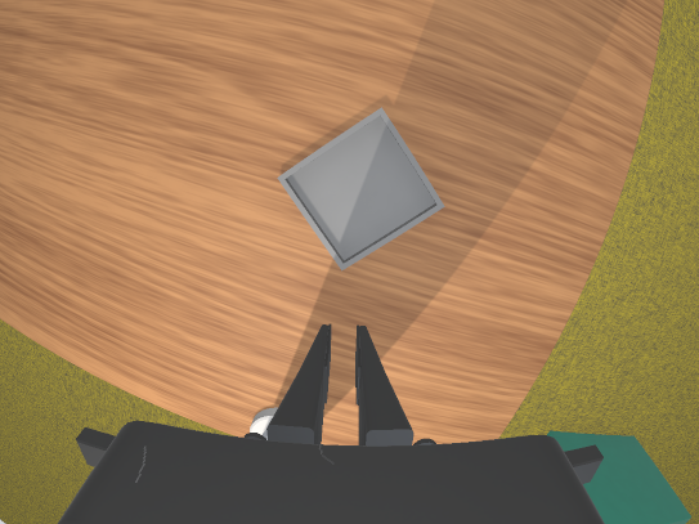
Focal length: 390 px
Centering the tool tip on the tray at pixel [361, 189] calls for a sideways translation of 1.3cm right.
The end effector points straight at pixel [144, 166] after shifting 24.2cm left and 4.0cm up.
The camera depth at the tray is 41.4cm.
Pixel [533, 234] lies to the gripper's right.
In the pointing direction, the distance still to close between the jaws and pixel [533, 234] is 27.7cm.
